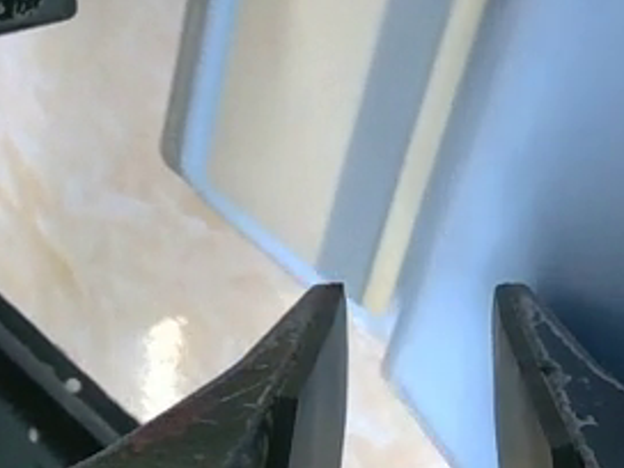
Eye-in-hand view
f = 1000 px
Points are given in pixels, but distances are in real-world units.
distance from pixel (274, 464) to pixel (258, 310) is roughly 147mm
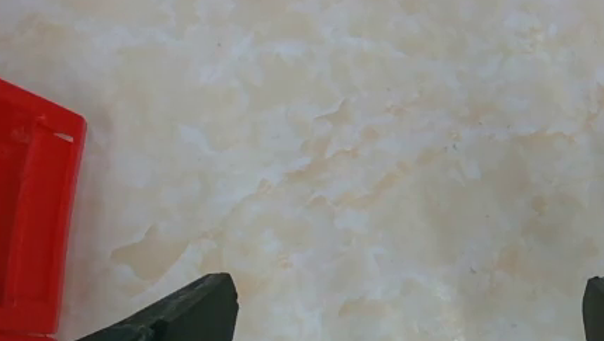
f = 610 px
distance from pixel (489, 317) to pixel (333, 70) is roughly 198mm
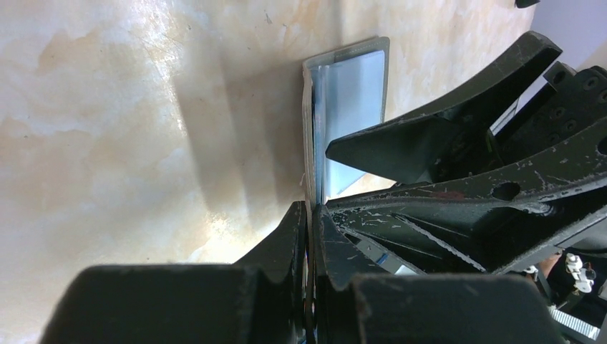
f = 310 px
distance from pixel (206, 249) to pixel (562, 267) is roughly 1550mm
